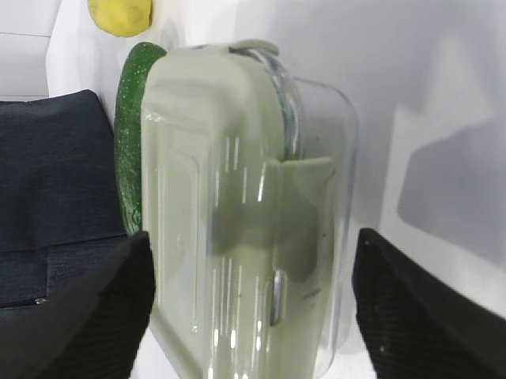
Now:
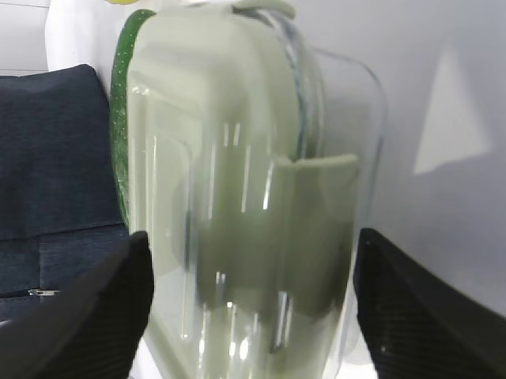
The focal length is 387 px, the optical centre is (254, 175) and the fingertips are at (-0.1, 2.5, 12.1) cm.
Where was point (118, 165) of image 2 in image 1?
[121, 179]
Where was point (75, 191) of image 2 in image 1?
[81, 206]
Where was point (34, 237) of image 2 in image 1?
[42, 248]
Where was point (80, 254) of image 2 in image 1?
[85, 264]
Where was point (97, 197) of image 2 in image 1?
[101, 210]
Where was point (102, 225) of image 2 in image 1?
[106, 236]
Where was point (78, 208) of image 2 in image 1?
[84, 221]
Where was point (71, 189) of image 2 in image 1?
[77, 203]
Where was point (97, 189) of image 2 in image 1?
[101, 204]
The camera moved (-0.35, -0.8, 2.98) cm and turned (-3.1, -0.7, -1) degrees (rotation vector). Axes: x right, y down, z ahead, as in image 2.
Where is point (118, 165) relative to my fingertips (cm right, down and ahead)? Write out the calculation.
Match in image 1: (121, 179)
Lens distortion: small
Corrected for the turn = (121, 179) rotated by (3.1, 0.7, 1) degrees = (126, 156)
Shift in y = 156 − 165 = -9 px, too small to triangulate
Depth ≈ 27.6 cm
Right of the camera = (x − centre x) × depth ÷ focal length = (118 − 254) × 27.6 ÷ 387 = -9.7 cm
Down from the camera = (y − centre y) × depth ÷ focal length = (165 − 175) × 27.6 ÷ 387 = -0.7 cm
Offset = (right, down, depth) − fingertips = (-9.7, -0.7, 27.6) − (-0.1, 2.5, 12.1) = (-9.6, -3.2, 15.5) cm
Between the fingers? no
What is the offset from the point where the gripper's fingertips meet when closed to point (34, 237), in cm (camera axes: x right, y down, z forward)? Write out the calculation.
Match in image 1: (42, 248)
Lens distortion: small
Corrected for the turn = (42, 248) rotated by (3.1, 0.7, 1) degrees = (49, 223)
Shift in x = 49 − 34 = 15 px
Pixels from centre = 49 − 254 = -205 px
Depth = (focal length × move right − pixels from centre × move ahead) ÷ shift = (387 × (-0.35) − (-205) × 2.98) ÷ 15 = (-135.45 − (-610.9)) ÷ 15 = 475.45 ÷ 15 = 31.7 cm
Right of the camera = (x − centre x) × depth ÷ focal length = (34 − 254) × 31.7 ÷ 387 = -18.0 cm
Down from the camera = (y − centre y) × depth ÷ focal length = (237 − 175) × 31.7 ÷ 387 = 5.1 cm
Offset = (right, down, depth) − fingertips = (-18.0, 5.1, 31.7) − (-0.1, 2.5, 12.1) = (-17.9, 2.6, 19.6) cm
Between the fingers? no
